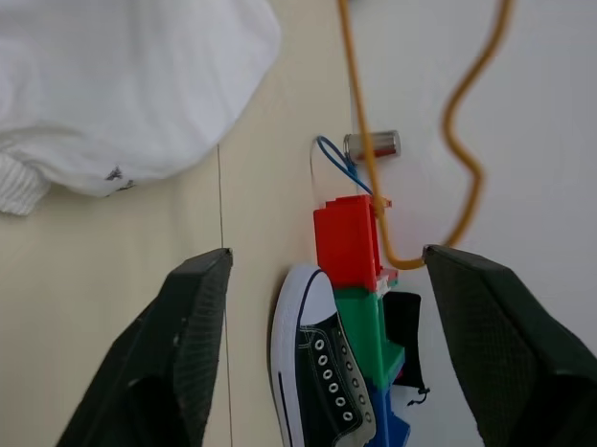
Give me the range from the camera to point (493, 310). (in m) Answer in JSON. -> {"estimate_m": 0.070}
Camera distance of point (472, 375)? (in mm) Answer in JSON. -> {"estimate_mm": 78}
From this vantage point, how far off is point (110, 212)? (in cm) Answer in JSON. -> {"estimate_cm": 21.6}
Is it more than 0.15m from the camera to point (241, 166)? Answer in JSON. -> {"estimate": true}
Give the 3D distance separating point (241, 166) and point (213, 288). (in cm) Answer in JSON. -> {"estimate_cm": 27.7}
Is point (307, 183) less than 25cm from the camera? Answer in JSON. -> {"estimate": false}
